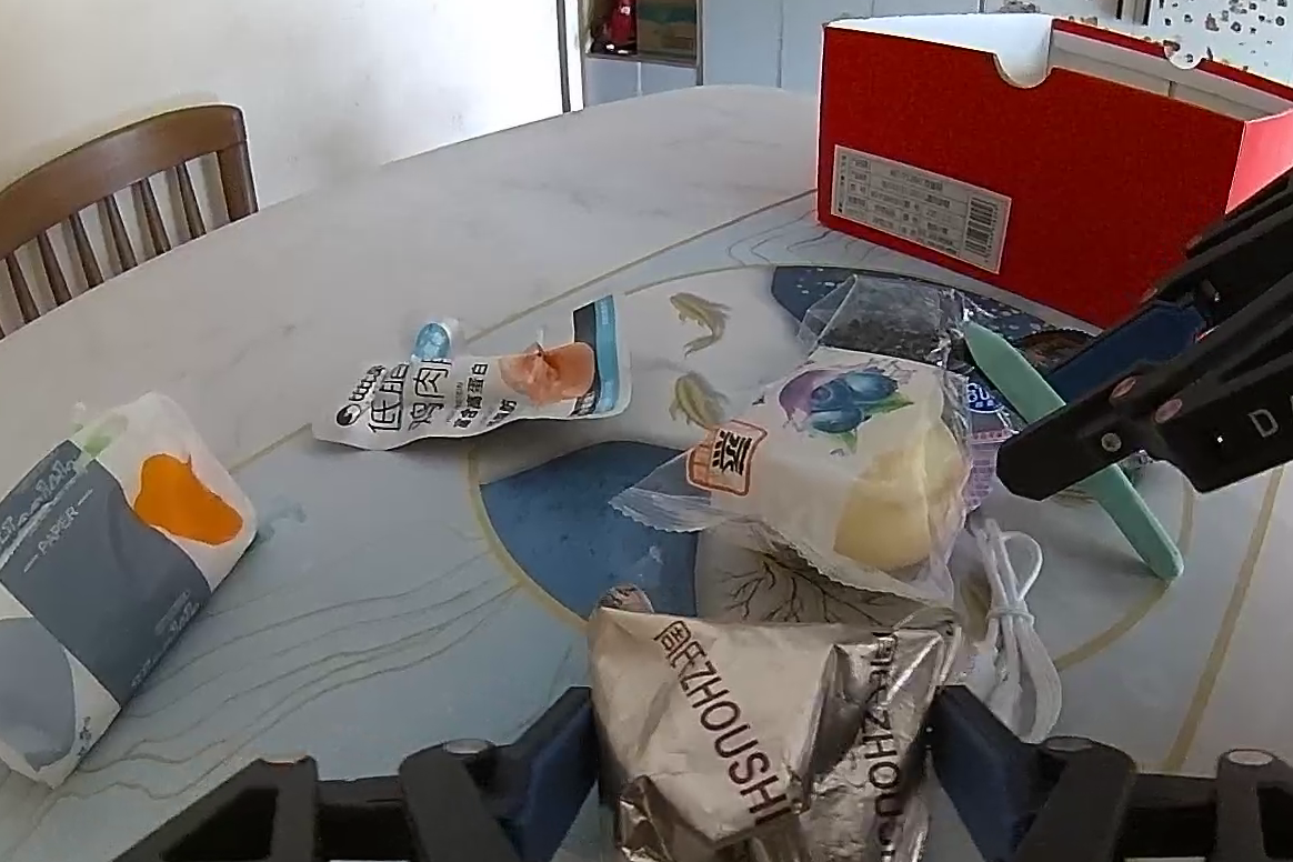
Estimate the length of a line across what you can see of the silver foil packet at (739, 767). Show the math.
Actual span ≈ 4.9 cm
Endpoints: (603, 767), (923, 767)
Apparent span = 923 - 603 = 320 px
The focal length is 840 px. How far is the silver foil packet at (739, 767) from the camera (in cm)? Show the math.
Depth = focal length × actual span / apparent span = 840 × 4.9 / 320 = 12.9 cm
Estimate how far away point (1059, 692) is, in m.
0.19
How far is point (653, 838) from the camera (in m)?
0.12
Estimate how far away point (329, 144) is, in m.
1.03
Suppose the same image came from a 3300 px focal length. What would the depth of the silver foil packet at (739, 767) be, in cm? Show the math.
Depth = focal length × actual span / apparent span = 3300 × 4.9 / 320 = 50.5 cm
